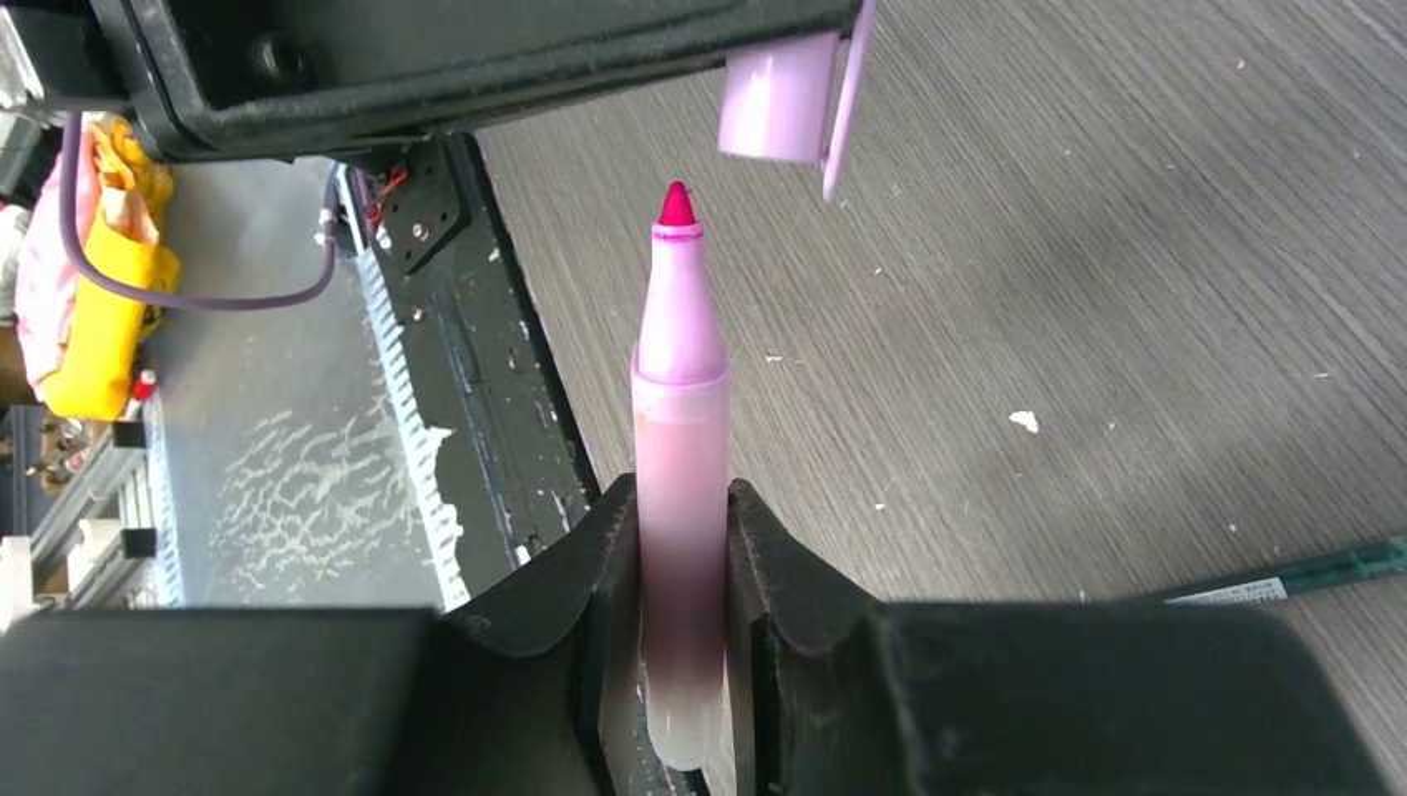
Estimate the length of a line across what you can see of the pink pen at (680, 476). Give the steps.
Physical size ≈ 1.4 cm
Endpoints: (637, 476), (727, 476)
Apparent size = 727 − 637 = 90 px
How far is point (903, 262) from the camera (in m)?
0.286
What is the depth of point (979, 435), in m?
0.263
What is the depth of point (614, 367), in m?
0.368
